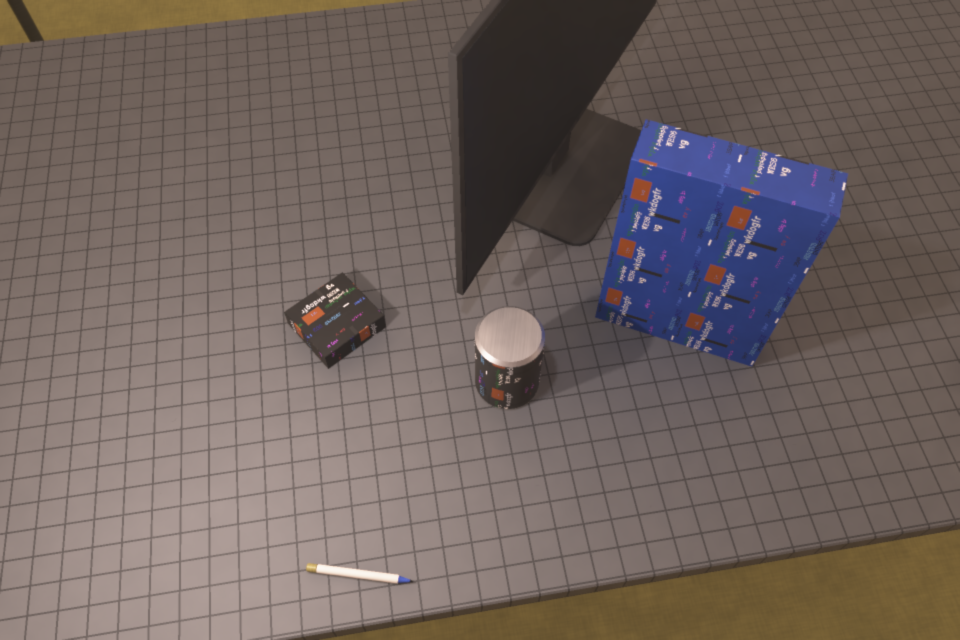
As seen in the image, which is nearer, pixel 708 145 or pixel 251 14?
pixel 708 145

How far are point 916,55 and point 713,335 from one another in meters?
0.631

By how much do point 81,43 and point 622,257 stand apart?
2.945 ft

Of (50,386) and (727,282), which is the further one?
(50,386)

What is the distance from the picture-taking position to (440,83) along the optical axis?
124.0cm

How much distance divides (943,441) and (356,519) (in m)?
0.653

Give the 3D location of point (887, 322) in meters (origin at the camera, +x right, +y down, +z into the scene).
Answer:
(0.491, 0.003, 1.036)

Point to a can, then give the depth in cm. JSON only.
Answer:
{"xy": [508, 356], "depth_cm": 88.5}

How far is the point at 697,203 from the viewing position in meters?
0.811

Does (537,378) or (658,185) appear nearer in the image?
(658,185)

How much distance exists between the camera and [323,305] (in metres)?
1.011

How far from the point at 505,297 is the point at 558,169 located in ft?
0.686

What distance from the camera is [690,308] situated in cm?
95.2

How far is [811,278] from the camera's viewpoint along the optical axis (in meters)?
1.068

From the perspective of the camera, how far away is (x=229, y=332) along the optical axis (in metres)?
1.026

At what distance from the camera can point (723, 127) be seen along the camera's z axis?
1.198m

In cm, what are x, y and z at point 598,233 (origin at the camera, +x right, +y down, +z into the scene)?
(15.2, -11.1, 110.3)

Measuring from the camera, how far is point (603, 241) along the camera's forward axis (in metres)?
1.096
